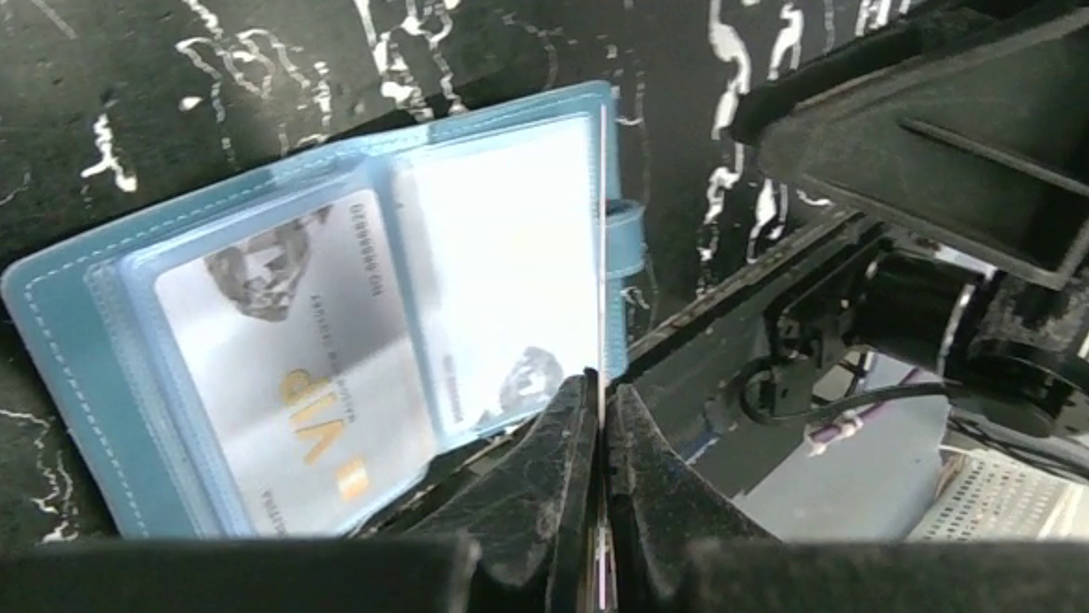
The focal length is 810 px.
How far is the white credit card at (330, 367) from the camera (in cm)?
19.6
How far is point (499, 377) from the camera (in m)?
0.247
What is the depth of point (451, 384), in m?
0.233
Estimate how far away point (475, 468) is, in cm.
27.6
